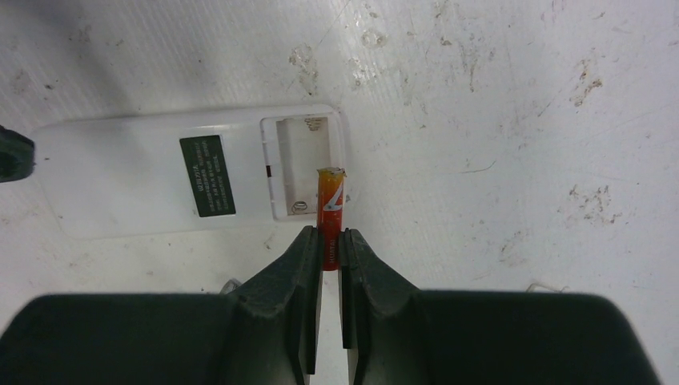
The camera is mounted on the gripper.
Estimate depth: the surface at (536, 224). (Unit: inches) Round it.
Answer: From where the picture was taken, the surface at (536, 224) is about 8 inches away.
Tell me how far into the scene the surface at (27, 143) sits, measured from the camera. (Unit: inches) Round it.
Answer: The surface at (27, 143) lies at roughly 3 inches from the camera.
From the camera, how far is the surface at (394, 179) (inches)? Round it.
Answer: The camera is separated from the surface at (394, 179) by 7 inches.
